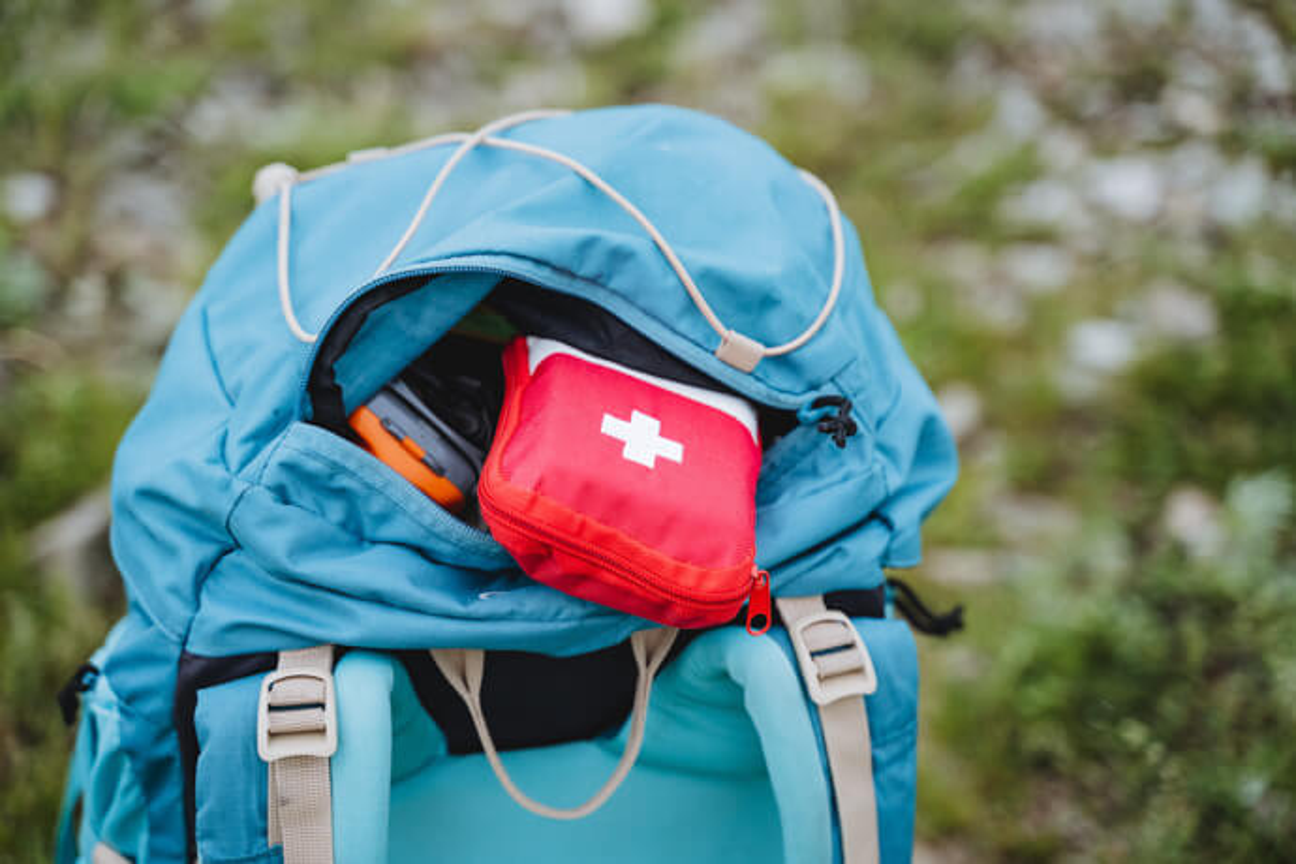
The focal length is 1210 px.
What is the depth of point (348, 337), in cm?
56.0
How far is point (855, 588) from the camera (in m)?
0.62
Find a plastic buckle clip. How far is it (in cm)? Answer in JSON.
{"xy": [833, 658], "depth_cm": 59.1}
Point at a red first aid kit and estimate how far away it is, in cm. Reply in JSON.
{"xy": [628, 487], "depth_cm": 52.6}
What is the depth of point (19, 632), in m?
0.80
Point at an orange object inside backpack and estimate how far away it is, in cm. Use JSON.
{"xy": [404, 459], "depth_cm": 58.0}
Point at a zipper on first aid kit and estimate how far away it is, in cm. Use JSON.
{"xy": [617, 562], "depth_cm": 52.3}
